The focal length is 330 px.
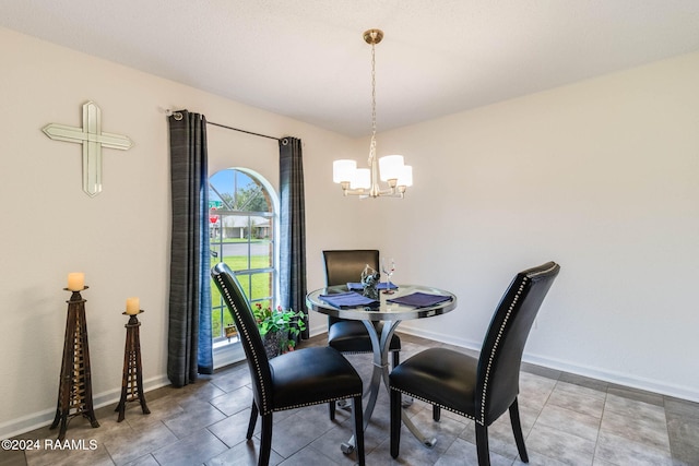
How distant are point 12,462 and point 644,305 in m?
4.27

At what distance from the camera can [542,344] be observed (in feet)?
9.85

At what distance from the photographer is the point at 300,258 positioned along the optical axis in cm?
347

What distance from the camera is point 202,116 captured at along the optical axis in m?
2.72

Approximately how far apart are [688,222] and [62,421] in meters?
4.39

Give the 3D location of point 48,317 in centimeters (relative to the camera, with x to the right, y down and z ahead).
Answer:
(-197, 55, 213)

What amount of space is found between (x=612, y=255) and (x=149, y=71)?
3986 mm

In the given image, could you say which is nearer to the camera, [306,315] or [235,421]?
[235,421]

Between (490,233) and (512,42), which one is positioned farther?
(490,233)

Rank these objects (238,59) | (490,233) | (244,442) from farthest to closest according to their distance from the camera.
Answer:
(490,233)
(238,59)
(244,442)

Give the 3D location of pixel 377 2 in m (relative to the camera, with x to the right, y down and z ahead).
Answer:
(0.15, -1.26, 1.78)

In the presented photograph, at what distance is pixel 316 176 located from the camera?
12.6 feet

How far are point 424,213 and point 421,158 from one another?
64cm

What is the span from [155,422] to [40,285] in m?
1.16

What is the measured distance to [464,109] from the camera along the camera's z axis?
340cm

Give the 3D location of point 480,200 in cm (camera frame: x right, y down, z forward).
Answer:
(135, -34, 337)

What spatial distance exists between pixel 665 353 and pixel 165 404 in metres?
3.74

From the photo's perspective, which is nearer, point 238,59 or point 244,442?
point 244,442

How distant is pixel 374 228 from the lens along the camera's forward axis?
424cm

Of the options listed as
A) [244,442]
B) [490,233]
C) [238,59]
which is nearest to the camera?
[244,442]

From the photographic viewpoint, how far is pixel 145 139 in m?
2.55

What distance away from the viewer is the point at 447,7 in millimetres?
1813

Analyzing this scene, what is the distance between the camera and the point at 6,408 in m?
1.99
